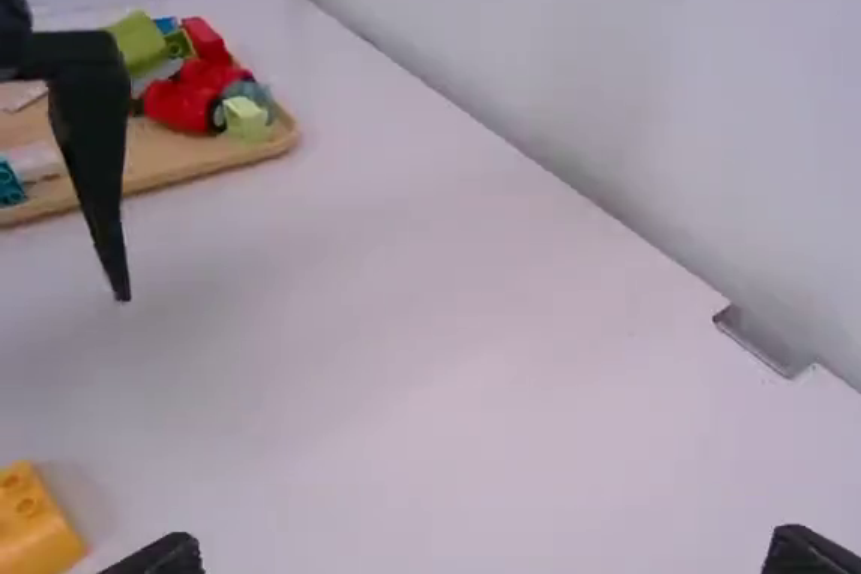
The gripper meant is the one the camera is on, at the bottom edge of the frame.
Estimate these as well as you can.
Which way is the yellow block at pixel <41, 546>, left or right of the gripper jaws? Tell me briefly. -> Confirmed: left.
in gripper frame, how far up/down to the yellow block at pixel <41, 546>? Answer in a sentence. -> Move the gripper 4.3 inches down.
